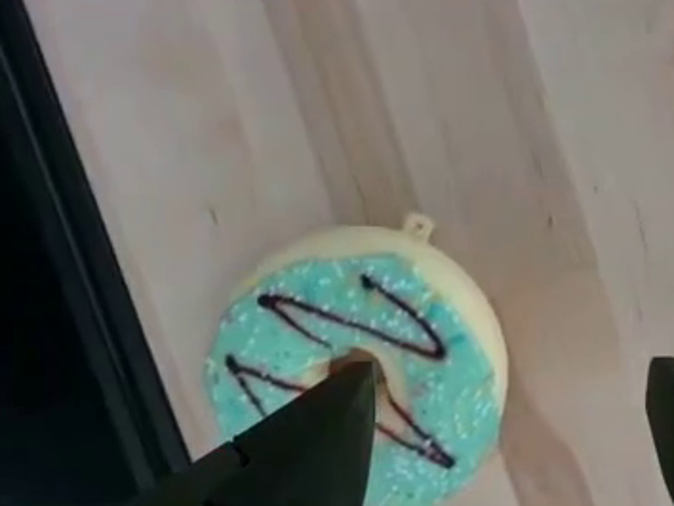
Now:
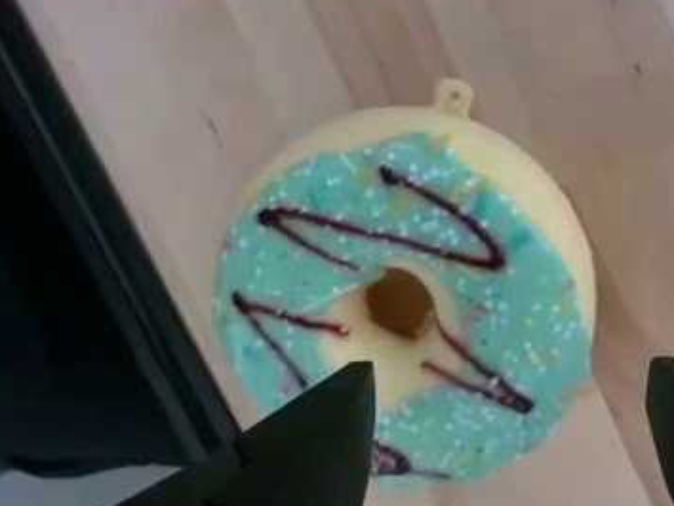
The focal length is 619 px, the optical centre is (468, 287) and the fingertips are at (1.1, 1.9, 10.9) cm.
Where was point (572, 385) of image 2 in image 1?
[484, 449]
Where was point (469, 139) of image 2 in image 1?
[429, 262]
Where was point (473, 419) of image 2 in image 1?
[408, 470]
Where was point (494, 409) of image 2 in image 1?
[425, 463]
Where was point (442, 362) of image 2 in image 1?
[390, 424]
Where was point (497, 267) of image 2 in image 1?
[440, 358]
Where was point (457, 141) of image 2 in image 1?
[421, 262]
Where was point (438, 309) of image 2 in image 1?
[390, 383]
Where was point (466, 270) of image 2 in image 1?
[416, 358]
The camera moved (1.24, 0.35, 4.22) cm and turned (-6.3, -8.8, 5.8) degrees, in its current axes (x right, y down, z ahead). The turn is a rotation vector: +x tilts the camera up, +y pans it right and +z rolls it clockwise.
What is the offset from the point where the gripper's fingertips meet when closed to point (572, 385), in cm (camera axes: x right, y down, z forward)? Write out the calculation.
In image 1: (484, 449)
Lens distortion: small
With the camera's turn undone = (484, 449) rotated by (6.3, 8.8, -5.8) degrees = (592, 373)
Disparity in x = 592 − 572 = 20 px
Pixels from centre = 592 − 468 = 124 px
Depth = (focal length × move right − pixels from centre × move ahead) ÷ disparity = (619 × 1.24 − 124 × 4.22) ÷ 20 = (767.56 − 523.28) ÷ 20 = 244.28 ÷ 20 = 12.2 cm
Right of the camera = (x − centre x) × depth ÷ focal length = (572 − 468) × 12.2 ÷ 619 = 2.0 cm
Down from the camera = (y − centre y) × depth ÷ focal length = (385 − 287) × 12.2 ÷ 619 = 1.9 cm
From the fingertips = (right, down, depth) − fingertips = (2.0, 1.9, 12.2) − (1.1, 1.9, 10.9) = (0.9, 0.0, 1.3) cm
Between the fingers? maybe
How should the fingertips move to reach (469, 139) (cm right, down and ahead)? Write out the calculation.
In image 1: (429, 262)
Lens distortion: small
With the camera's turn undone = (429, 262) rotated by (6.3, 8.8, -5.8) degrees = (518, 192)
Disparity in y = 192 − 139 = 53 px
Pixels from centre = 192 − 287 = -95 px
Depth = (focal length × move down − pixels from centre × move ahead) ÷ disparity = (619 × 0.35 − (-95) × 4.22) ÷ 53 = (216.65 − (-400.9)) ÷ 53 = 617.55 ÷ 53 = 11.7 cm
Right of the camera = (x − centre x) × depth ÷ focal length = (469 − 468) × 11.7 ÷ 619 = 0.0 cm
Down from the camera = (y − centre y) × depth ÷ focal length = (139 − 287) × 11.7 ÷ 619 = -2.8 cm
From the fingertips = (right, down, depth) − fingertips = (0.0, -2.8, 11.7) − (1.1, 1.9, 10.9) = (-1.1, -4.7, 0.8) cm
Between the fingers? no
